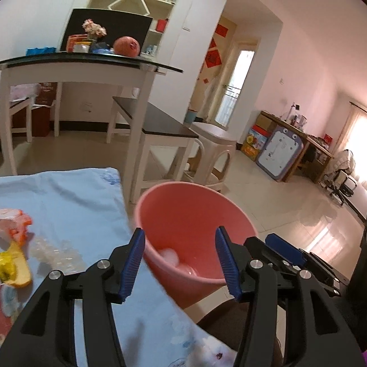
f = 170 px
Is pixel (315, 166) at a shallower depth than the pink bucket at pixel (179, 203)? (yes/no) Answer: No
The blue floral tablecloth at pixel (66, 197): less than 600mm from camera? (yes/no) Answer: Yes
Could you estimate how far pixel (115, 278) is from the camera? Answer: Approximately 67mm
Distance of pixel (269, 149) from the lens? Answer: Approximately 2198mm
